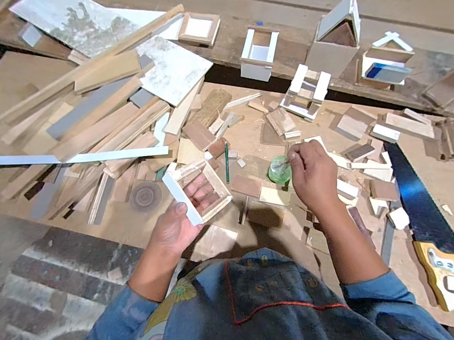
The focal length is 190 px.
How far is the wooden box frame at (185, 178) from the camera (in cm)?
31.6
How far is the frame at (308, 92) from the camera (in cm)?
54.7
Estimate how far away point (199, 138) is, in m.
0.539
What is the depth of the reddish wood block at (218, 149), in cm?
54.8
